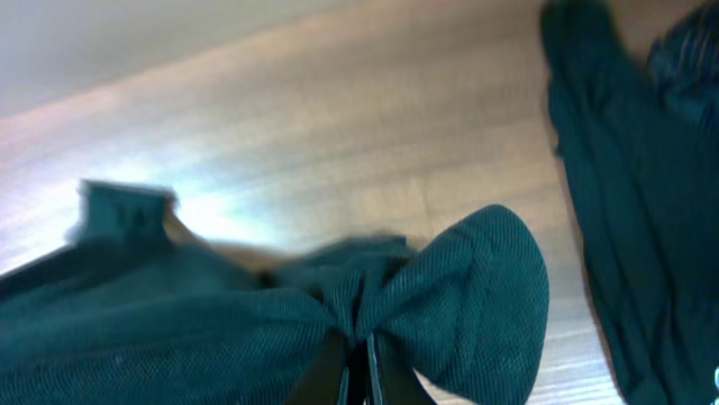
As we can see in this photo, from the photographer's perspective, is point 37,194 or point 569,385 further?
point 37,194

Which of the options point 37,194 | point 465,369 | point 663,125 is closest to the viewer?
point 465,369

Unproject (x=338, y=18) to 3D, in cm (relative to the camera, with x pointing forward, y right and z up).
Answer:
(54.4, -2.6, 27.3)

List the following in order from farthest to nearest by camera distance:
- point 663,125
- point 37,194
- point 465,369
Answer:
1. point 37,194
2. point 663,125
3. point 465,369

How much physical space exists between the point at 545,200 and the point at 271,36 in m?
0.46

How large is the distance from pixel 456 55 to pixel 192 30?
1.246 feet

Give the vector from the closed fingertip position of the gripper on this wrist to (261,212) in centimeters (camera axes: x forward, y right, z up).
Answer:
(41.1, -13.1, 2.0)

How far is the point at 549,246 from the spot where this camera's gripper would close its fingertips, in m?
0.41

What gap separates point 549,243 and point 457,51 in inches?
11.14

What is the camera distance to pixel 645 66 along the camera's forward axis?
1.445 feet

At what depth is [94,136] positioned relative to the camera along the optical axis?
0.58m

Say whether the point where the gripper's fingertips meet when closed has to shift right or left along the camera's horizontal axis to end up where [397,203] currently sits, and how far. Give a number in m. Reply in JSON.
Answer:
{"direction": "right", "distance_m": 0.054}

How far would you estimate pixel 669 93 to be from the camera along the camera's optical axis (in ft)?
1.40

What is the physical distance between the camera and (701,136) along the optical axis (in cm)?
41.3

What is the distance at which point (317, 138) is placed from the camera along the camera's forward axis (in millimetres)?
513

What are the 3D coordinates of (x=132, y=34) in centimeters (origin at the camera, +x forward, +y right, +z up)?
(50.3, -31.2, 23.2)

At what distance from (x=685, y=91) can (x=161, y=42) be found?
0.69 metres

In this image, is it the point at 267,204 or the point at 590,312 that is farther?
the point at 267,204

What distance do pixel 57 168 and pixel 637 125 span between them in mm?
822

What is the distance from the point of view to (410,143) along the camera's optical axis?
49.0 centimetres

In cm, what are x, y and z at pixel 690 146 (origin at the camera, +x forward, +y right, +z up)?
(41.2, 38.2, 6.2)

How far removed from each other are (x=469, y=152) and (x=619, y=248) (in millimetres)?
202

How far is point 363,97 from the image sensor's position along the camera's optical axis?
0.51 metres

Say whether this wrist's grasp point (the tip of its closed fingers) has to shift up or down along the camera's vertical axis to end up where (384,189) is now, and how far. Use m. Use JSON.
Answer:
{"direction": "up", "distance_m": 0.050}

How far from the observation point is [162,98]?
56.9 cm

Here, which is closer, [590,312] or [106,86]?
[590,312]

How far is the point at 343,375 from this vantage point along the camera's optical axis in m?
0.06
